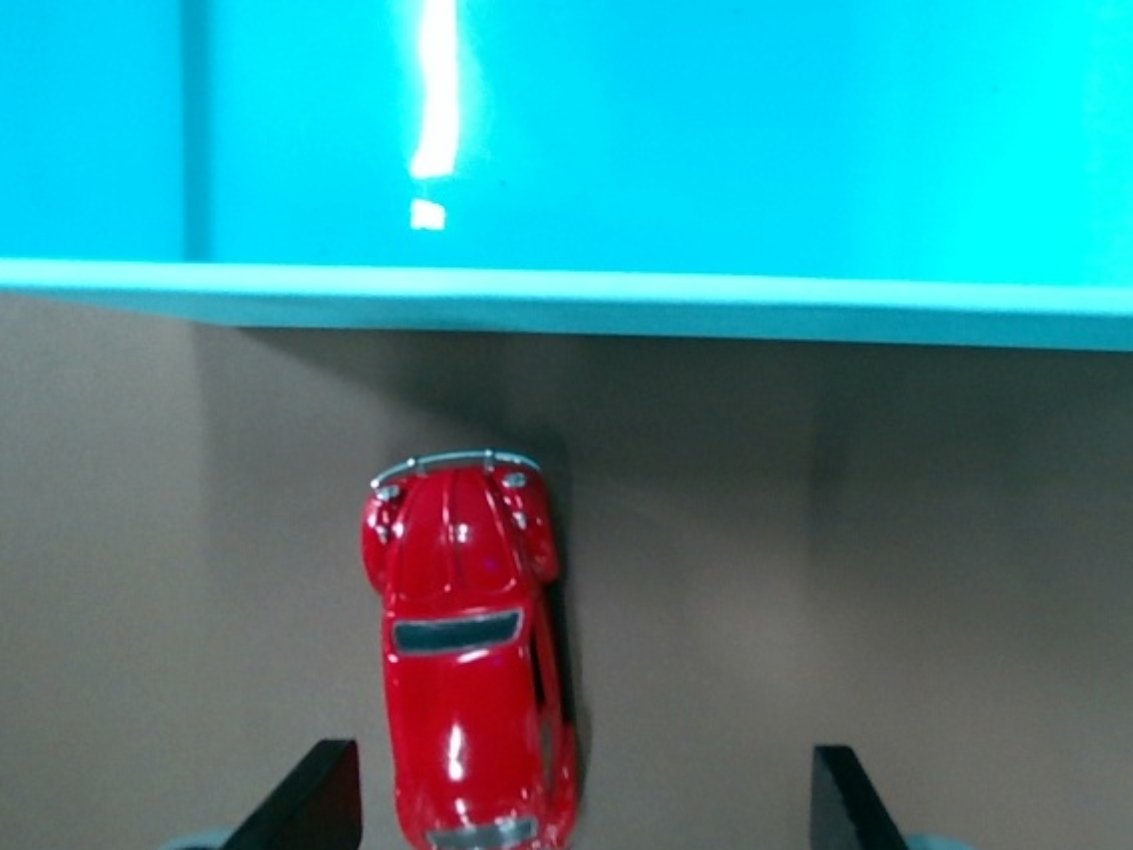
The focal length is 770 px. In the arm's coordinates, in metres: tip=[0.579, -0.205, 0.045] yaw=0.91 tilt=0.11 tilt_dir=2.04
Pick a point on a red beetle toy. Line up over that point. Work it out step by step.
Red beetle toy: pixel (469, 669)
Going straight down, the gripper lands at: (594, 692)
Offset right in the image ≈ -0.029 m
Offset up in the image ≈ 0.016 m
Image right, in the arm's axes = (cos(yaw), sin(yaw)) = (cos(0.91), sin(0.91)) = (0.614, 0.790)
Image up, in the arm's axes = (-sin(yaw), cos(yaw)) = (-0.790, 0.614)
Move = offset right × image right + offset up × image up = -0.029 × (0.614, 0.790) + 0.016 × (-0.790, 0.614) = (-0.030, -0.013) m
Target = tip + move = (0.579, -0.205) + (-0.030, -0.013) = (0.549, -0.218) m
Distance to move = √((-0.030)² + (-0.013)²) = 0.033 m
Lined up to begin with (within 0.02 m)? 0.033 ≥ 0.02, so no
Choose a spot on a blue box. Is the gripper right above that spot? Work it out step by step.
Blue box: pixel (798, 300)
Going straight down, the gripper lands at: (594, 692)
Offset right in the image ≈ 0.032 m
Offset up in the image ≈ 0.087 m
Image right, in the arm's axes = (cos(yaw), sin(yaw)) = (cos(0.91), sin(0.91)) = (0.614, 0.790)
Image up, in the arm's axes = (-sin(yaw), cos(yaw)) = (-0.790, 0.614)
Move = offset right × image right + offset up × image up = 0.032 × (0.614, 0.790) + 0.087 × (-0.790, 0.614) = (-0.049, 0.079) m
Target = tip + move = (0.579, -0.205) + (-0.049, 0.079) = (0.530, -0.126) m
Distance to move = √((-0.049)² + 0.079²) = 0.093 m
Lined up (within 0.02 m)? 0.093 ≥ 0.02, so no
